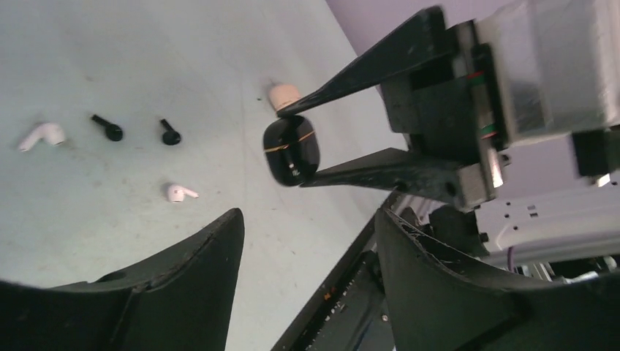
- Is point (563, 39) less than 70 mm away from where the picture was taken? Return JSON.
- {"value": false}
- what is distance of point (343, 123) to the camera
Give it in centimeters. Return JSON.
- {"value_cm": 58.0}
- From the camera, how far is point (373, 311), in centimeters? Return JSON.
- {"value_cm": 44.9}
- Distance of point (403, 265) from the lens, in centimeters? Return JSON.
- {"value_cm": 10.1}
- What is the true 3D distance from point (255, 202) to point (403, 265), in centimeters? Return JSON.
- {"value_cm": 29.1}
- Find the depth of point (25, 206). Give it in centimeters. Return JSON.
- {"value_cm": 22.9}
